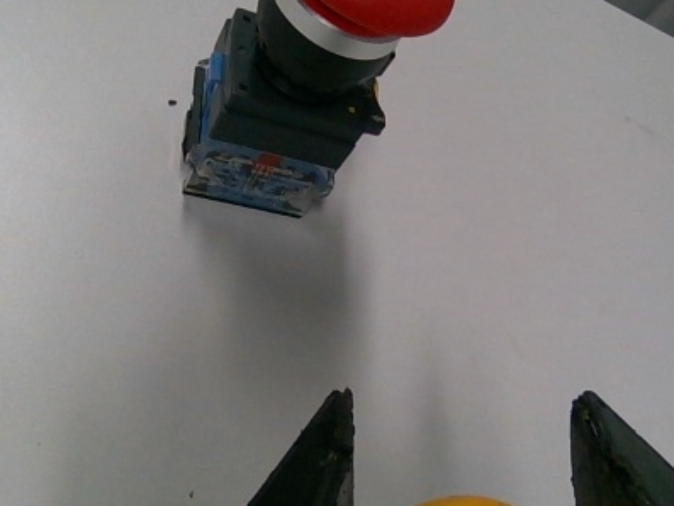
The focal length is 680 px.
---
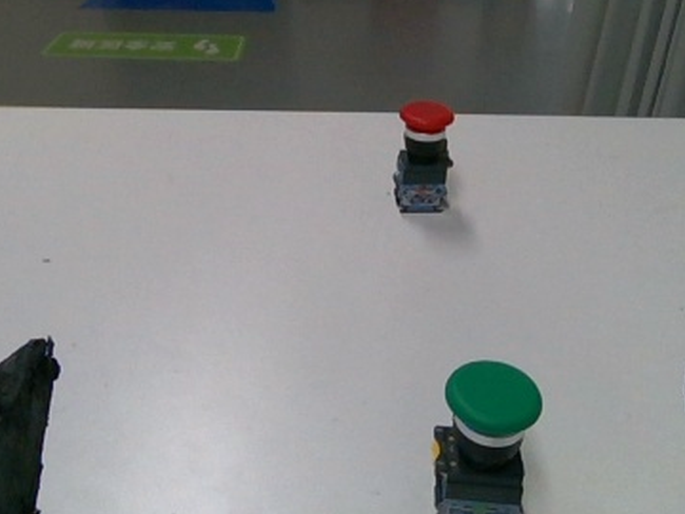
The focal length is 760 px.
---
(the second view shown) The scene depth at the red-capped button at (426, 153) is 530 mm.
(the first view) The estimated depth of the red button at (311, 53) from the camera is 131 mm.
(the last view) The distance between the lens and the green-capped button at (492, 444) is 302 mm.
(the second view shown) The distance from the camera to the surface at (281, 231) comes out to 531 mm.
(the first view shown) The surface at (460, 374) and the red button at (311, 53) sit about 95 mm from each other.
